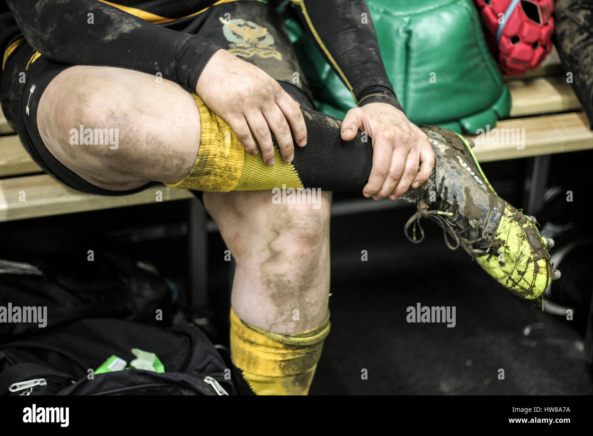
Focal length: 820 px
the muddy rugby boot compared to the bench support leg at 198,255, nearer	muddy rugby boot
the team crest badge / the muddy rugby boot larger	muddy rugby boot
the team crest badge vs the black sleeve cuff at 195,60 nearer	black sleeve cuff
